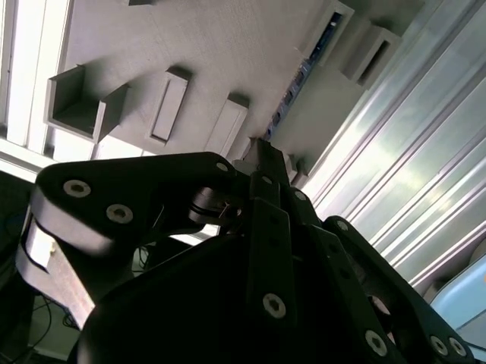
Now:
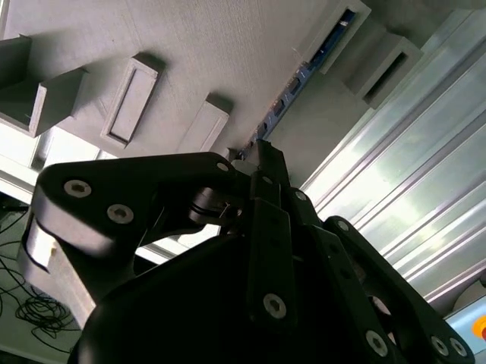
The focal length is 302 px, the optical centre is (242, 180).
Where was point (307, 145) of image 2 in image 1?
[316, 127]
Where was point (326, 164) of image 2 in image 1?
[335, 143]
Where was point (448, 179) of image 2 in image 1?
[446, 144]
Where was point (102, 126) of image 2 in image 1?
[145, 130]
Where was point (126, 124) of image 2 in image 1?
[164, 126]
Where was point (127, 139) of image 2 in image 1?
[166, 138]
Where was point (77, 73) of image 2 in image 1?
[123, 89]
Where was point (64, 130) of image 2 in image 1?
[114, 137]
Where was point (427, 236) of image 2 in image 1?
[435, 198]
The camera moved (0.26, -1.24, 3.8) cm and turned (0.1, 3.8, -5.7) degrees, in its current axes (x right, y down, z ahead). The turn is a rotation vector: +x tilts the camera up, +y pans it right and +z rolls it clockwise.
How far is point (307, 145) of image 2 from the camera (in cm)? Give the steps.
Match in image 1: (316, 127)
Lens distortion: small
With the camera's turn undone = (316, 127) rotated by (-0.1, -3.8, 5.7) degrees = (300, 135)
Parallax in y = 135 − 145 = -10 px
Pixels from centre = 135 − 180 = -45 px
Depth = (focal length × move down − pixels from centre × move ahead) ÷ parallax = (302 × (-1.24) − (-45) × 3.8) ÷ (-10) = (-374.48 − (-171)) ÷ (-10) = -203.48 ÷ (-10) = 20.3 cm
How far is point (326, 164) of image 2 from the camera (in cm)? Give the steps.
Match in image 1: (335, 143)
Lens distortion: small
With the camera's turn undone = (335, 143) rotated by (-0.1, -3.8, 5.7) degrees = (317, 152)
Parallax in y = 152 − 164 = -12 px
Pixels from centre = 152 − 180 = -28 px
Depth = (focal length × move down − pixels from centre × move ahead) ÷ parallax = (302 × (-1.24) − (-28) × 3.8) ÷ (-12) = (-374.48 − (-106.4)) ÷ (-12) = -268.08 ÷ (-12) = 22.3 cm
